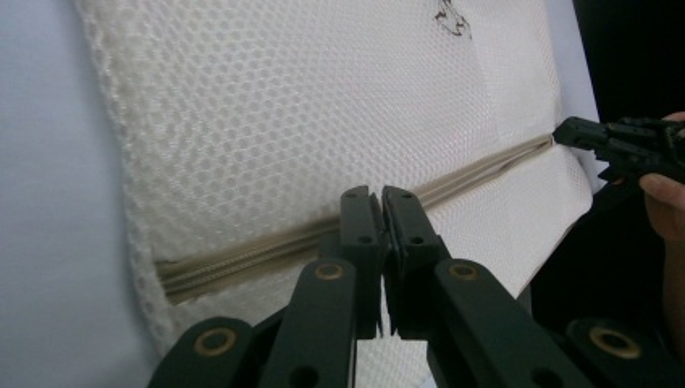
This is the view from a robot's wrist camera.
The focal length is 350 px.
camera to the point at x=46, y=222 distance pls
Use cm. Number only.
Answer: 8.1
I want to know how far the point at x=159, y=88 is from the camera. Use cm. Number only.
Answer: 9.8
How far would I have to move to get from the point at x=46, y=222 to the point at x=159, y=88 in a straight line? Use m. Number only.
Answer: 0.044
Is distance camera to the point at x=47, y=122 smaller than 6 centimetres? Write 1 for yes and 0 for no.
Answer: 0
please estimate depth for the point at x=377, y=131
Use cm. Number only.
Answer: 16.2
